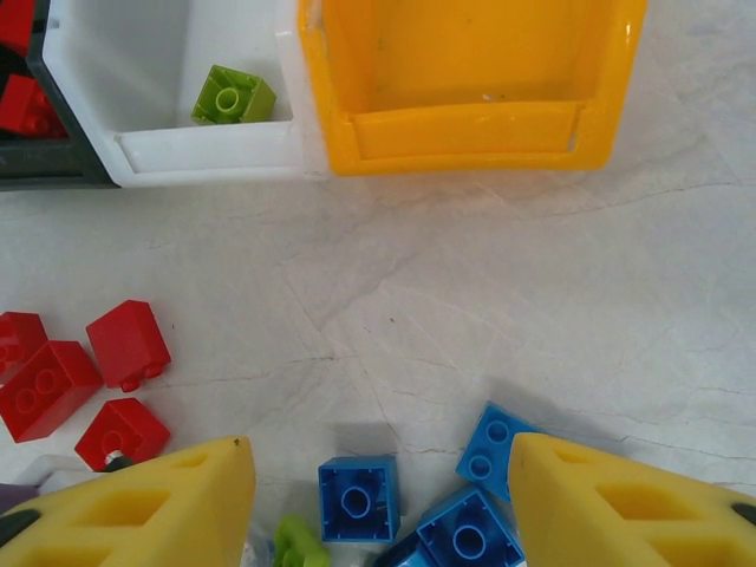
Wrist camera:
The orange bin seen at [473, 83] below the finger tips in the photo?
no
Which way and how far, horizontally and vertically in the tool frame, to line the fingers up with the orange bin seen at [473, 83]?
right by 1.9 inches, then up by 2.4 inches
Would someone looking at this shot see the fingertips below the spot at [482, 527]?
no
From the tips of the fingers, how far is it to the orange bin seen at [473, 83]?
8.0 inches
